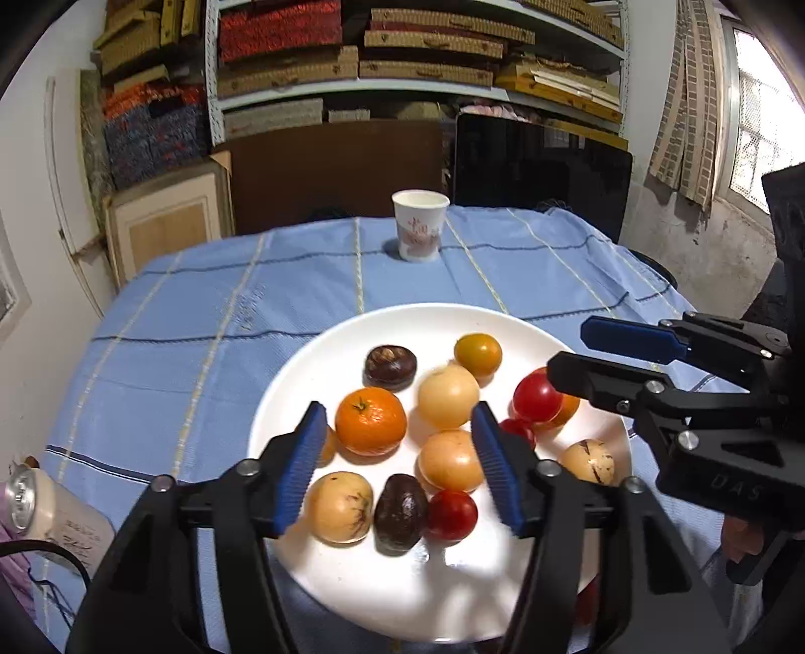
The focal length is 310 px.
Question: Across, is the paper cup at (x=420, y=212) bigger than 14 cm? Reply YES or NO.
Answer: NO

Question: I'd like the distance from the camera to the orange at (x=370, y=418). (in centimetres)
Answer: The camera is 17.7 cm from the orange at (x=370, y=418).

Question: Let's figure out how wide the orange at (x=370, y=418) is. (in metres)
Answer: That'd be about 0.044 m.

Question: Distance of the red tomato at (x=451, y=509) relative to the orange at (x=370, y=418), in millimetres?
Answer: About 70 mm, straight-line.

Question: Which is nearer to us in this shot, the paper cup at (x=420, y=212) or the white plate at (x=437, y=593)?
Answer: The white plate, it seems.

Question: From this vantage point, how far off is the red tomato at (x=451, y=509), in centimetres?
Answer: About 14.1 cm.

